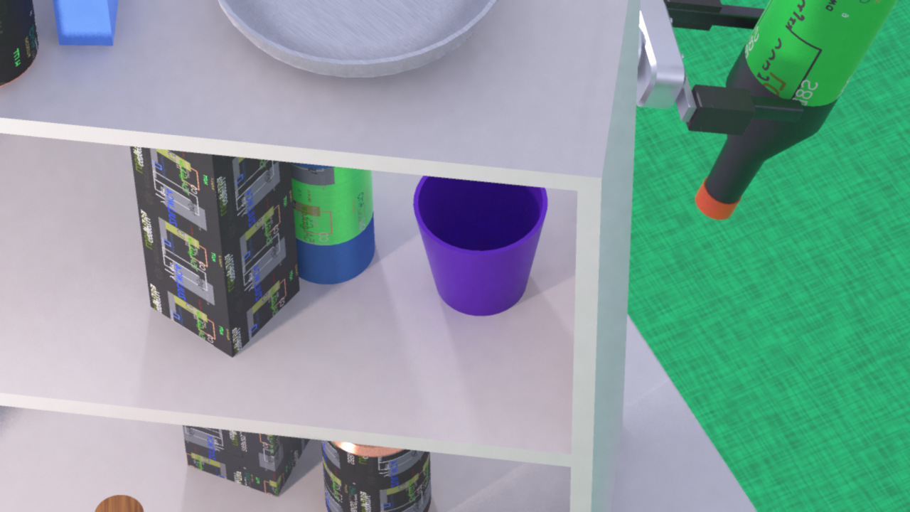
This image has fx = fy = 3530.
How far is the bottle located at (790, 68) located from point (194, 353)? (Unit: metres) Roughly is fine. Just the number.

0.5

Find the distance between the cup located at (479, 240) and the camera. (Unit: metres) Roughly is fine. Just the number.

2.3

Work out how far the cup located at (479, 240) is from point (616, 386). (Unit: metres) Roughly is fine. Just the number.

0.2

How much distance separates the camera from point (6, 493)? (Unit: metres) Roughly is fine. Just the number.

2.5

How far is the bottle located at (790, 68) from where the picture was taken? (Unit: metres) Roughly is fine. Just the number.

2.4

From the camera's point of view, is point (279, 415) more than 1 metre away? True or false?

true

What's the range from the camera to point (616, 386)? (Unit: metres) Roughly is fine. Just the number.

2.4

